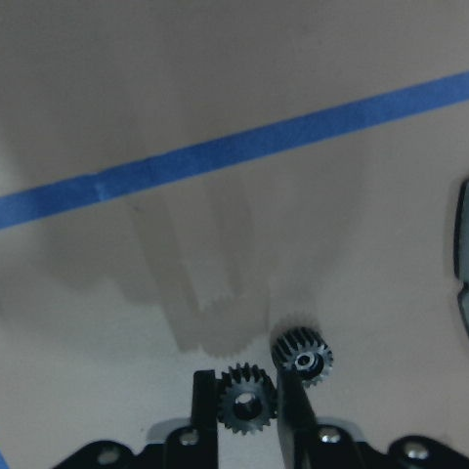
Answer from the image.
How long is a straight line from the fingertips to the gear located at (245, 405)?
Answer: 0.002 m
